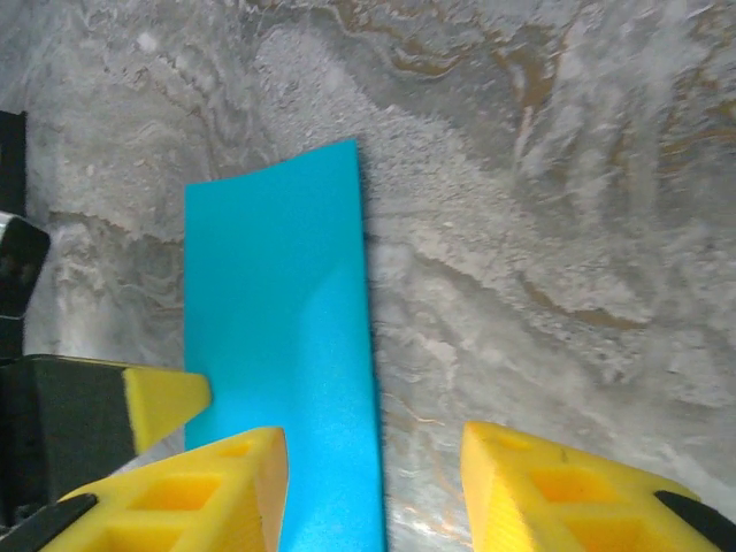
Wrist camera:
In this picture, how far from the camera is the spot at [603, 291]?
About 13.5 cm.
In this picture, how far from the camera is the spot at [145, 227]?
About 30.4 cm.
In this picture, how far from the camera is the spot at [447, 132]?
About 17.1 cm.
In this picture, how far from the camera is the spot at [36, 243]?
About 20.9 cm.
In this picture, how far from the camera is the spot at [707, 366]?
About 11.8 cm.
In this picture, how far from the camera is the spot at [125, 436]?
About 17.8 cm.
